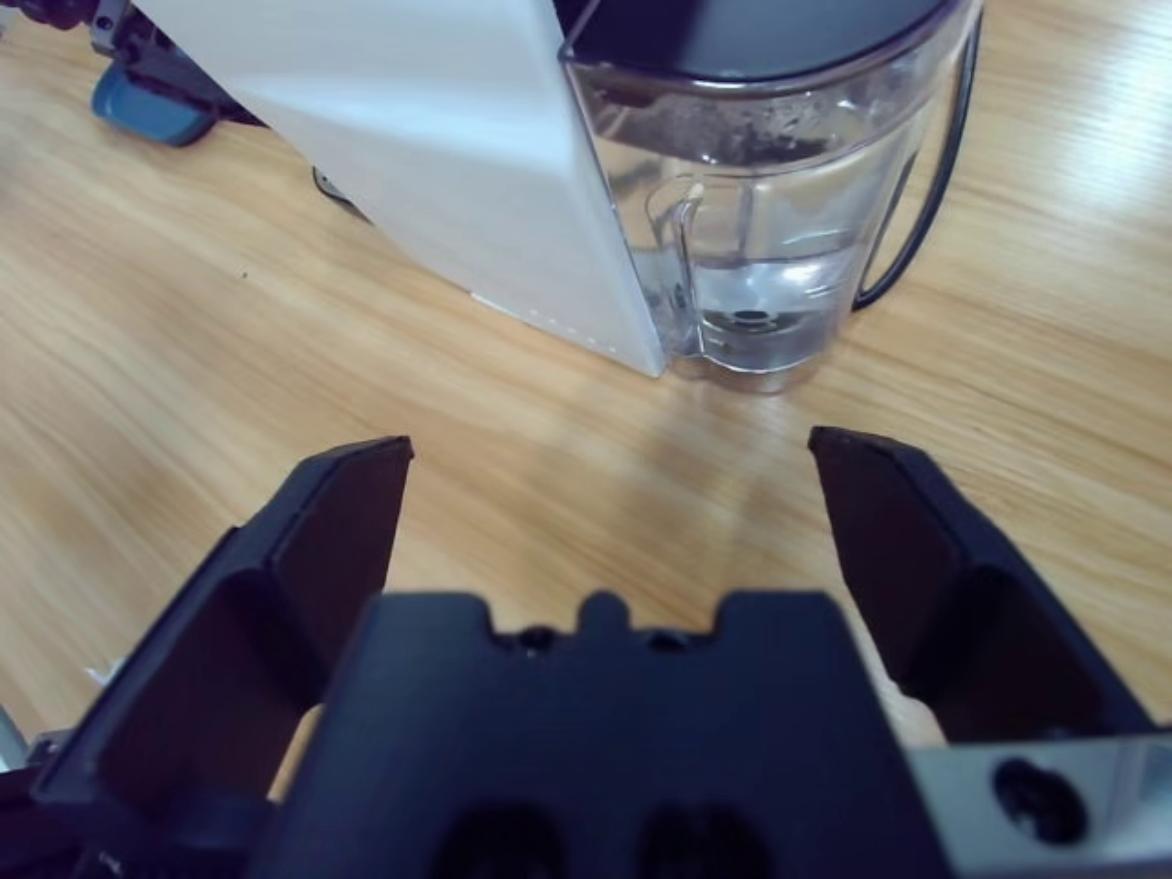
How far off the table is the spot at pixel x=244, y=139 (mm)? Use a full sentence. Measured up from the table, the spot at pixel x=244, y=139 is at 0 millimetres.
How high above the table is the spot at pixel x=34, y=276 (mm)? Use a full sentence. The spot at pixel x=34, y=276 is 0 millimetres above the table.
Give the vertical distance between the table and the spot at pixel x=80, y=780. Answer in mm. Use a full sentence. Relative to the table, the height of the spot at pixel x=80, y=780 is 212 millimetres.
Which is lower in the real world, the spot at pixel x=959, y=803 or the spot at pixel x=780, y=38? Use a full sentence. The one that's lower is the spot at pixel x=780, y=38.
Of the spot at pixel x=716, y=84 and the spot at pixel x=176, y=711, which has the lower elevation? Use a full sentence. The one that's lower is the spot at pixel x=716, y=84.
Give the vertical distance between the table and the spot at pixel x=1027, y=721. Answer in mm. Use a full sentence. Relative to the table, the height of the spot at pixel x=1027, y=721 is 169 millimetres.
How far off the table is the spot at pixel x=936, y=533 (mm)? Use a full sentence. Relative to the table, the height of the spot at pixel x=936, y=533 is 163 millimetres.
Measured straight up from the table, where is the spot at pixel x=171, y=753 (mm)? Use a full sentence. Measured up from the table, the spot at pixel x=171, y=753 is at 201 millimetres.
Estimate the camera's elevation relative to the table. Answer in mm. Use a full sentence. The camera is 251 millimetres above the table.
